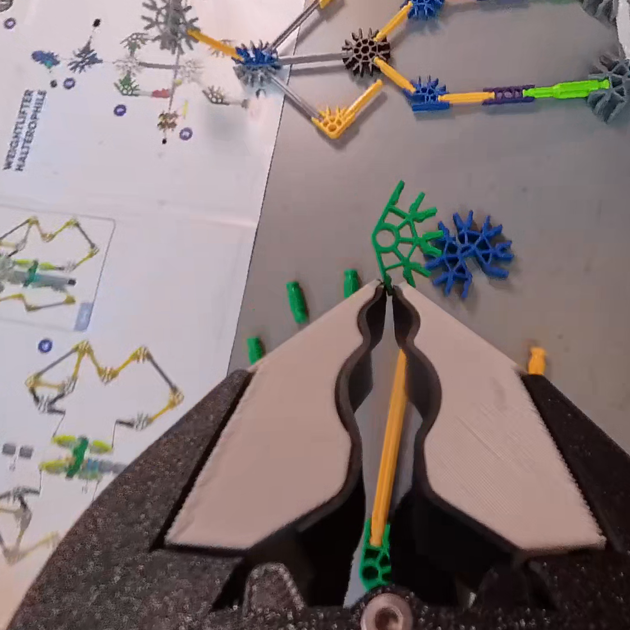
The camera is separated from point <244, 204> by 22.4 cm.
The distance separating point <475, 465> and point <507, 201> is roughly 15.3 cm.
Point <250, 183> sits 22.5 cm from the camera.
The range from the camera to point <463, 262> is 18.4 cm.
Of point <507, 201> and point <475, 465>, the camera is farther from point <507, 201>.
Looking through the camera, point <557, 187> is about 18.5 cm away.
The distance from point <557, 187> to point <208, 383> is 17.7 cm.
